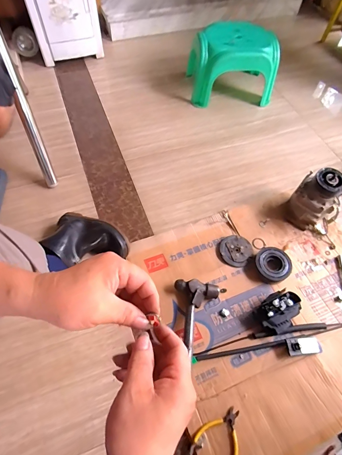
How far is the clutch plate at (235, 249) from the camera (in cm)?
87.7
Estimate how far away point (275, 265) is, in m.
0.821
